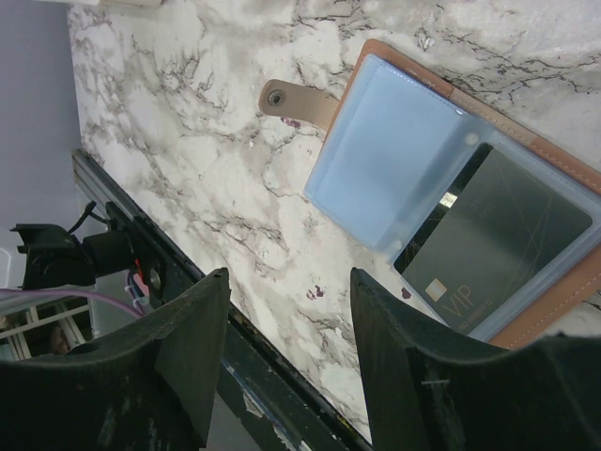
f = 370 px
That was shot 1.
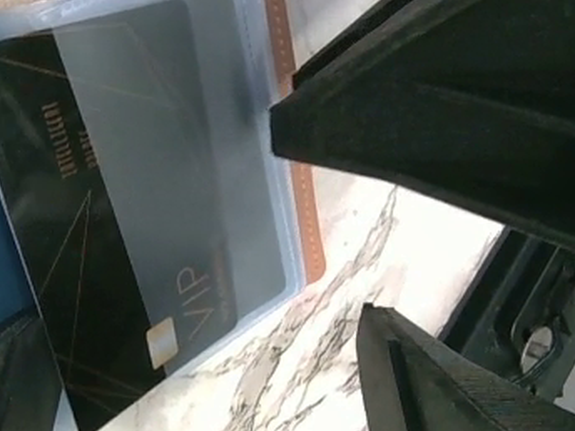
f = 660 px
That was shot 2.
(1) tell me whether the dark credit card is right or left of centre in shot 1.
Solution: Right
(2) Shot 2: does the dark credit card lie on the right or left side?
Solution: Left
